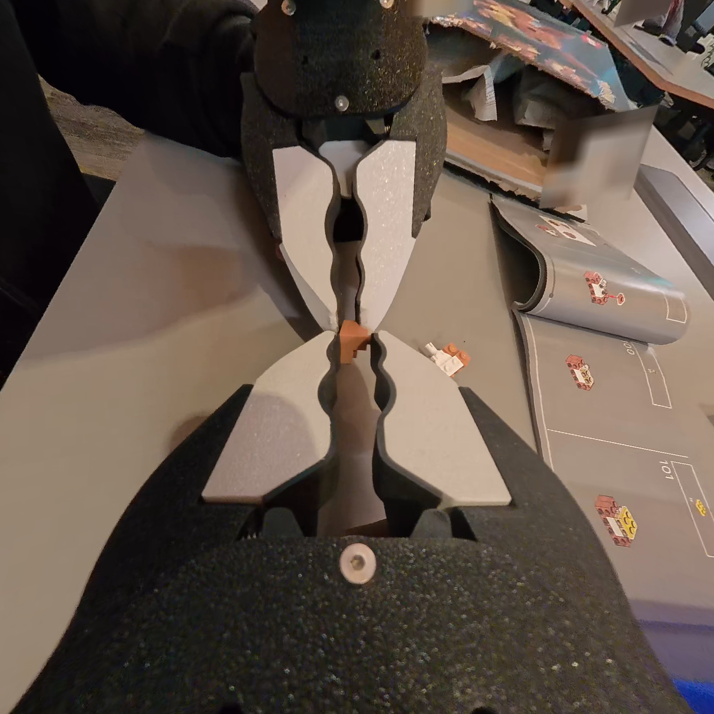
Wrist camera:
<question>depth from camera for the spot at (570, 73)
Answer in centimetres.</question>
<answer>31.7 cm or so.</answer>
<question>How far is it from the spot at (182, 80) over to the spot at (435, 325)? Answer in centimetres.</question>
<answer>~23.6 cm</answer>
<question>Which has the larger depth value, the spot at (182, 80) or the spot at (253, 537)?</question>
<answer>It's the spot at (182, 80).</answer>
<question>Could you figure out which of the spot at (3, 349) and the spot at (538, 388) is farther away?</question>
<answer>The spot at (538, 388) is the more distant one.</answer>
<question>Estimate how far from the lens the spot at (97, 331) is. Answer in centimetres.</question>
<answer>I'd estimate 15.7 cm.</answer>
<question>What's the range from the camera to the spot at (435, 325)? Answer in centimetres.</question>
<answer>It's about 21.5 cm away.</answer>
